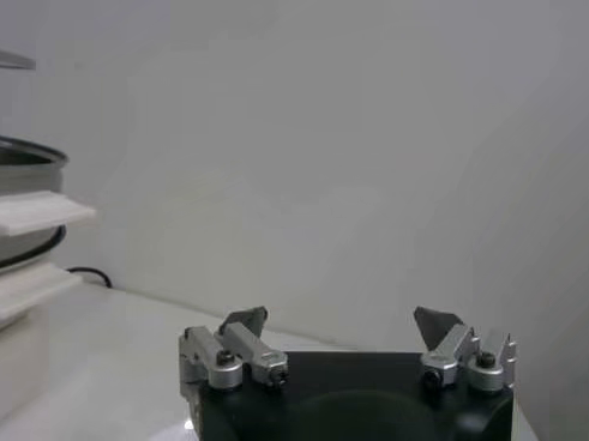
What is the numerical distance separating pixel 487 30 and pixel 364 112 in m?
0.173

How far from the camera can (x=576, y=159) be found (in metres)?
0.447

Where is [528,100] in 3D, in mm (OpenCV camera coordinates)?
(281, -145, 450)

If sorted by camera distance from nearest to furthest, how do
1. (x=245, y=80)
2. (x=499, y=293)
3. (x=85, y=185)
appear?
(x=499, y=293) < (x=245, y=80) < (x=85, y=185)

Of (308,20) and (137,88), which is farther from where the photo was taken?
(137,88)

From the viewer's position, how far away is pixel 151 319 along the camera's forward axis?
558 millimetres

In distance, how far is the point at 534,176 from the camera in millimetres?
461

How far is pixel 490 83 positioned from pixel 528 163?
0.357 feet

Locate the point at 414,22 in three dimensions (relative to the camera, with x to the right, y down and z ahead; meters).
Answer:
(0.147, -0.243, 0.470)

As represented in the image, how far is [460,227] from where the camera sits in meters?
0.493

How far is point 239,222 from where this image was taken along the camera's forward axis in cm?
56.7

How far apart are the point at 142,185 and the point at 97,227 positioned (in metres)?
0.102

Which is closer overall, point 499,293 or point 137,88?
point 499,293

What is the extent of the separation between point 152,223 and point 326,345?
311 mm

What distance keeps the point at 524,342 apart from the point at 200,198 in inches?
19.16

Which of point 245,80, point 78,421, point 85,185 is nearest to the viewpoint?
point 78,421

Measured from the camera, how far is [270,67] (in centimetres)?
53.2

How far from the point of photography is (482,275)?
0.495 m

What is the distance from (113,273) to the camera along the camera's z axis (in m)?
0.624

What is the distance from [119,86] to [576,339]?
71.8cm

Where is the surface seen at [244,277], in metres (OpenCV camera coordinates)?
(-0.072, 0.083, 0.575)

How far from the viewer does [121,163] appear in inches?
23.62
